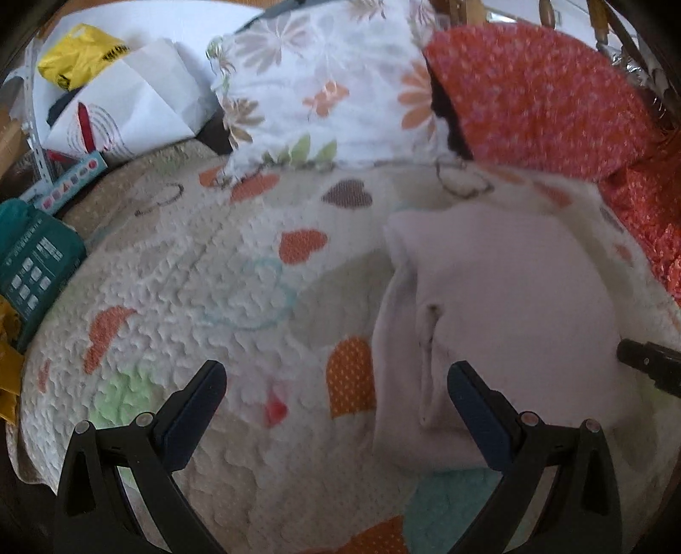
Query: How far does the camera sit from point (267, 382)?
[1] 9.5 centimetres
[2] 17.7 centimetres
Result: 2
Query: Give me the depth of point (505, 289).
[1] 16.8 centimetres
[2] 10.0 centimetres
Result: 1
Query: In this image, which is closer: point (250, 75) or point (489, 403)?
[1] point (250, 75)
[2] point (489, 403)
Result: 2
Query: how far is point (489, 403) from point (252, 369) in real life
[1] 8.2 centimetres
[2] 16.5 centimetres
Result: 2
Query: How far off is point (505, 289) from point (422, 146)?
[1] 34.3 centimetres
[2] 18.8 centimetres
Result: 1
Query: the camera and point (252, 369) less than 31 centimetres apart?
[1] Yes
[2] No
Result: 1
